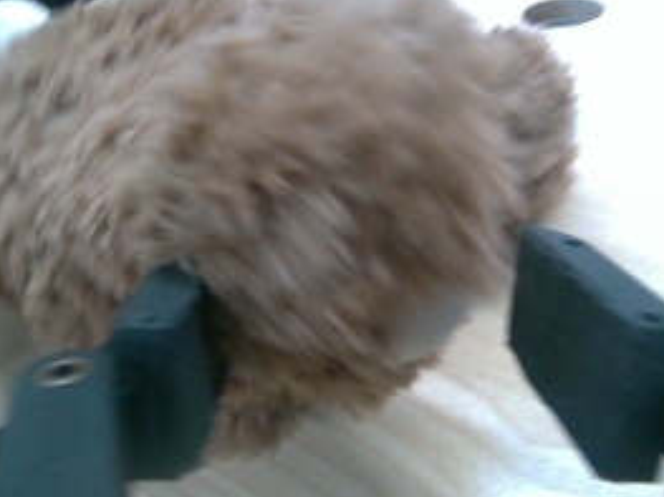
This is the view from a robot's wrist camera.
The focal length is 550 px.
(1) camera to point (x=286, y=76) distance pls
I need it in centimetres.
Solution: roughly 8.1 cm
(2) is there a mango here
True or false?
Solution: false
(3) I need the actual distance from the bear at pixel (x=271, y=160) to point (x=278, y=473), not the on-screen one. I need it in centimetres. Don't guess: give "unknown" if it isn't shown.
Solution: roughly 11.6 cm
